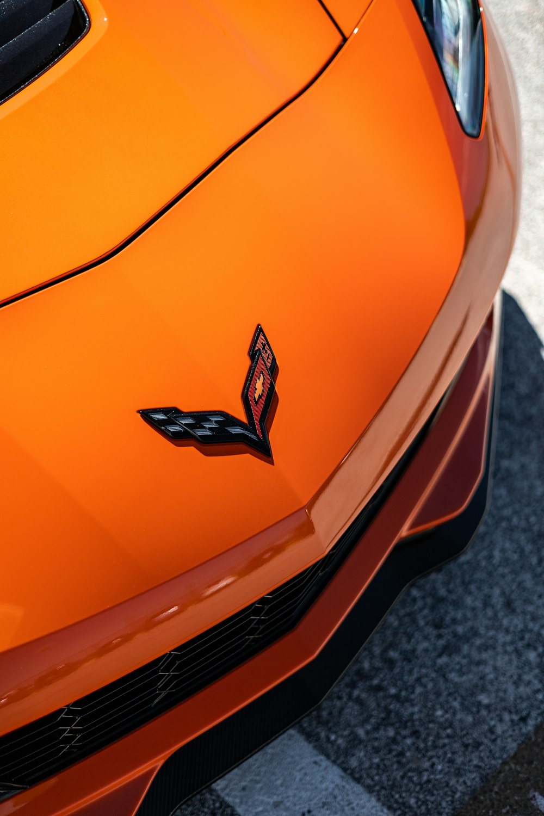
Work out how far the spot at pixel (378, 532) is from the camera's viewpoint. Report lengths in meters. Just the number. 1.37
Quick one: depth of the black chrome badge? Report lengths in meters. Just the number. 1.17
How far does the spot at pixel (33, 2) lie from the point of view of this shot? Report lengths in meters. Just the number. 1.36
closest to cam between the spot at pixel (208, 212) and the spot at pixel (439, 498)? spot at pixel (208, 212)
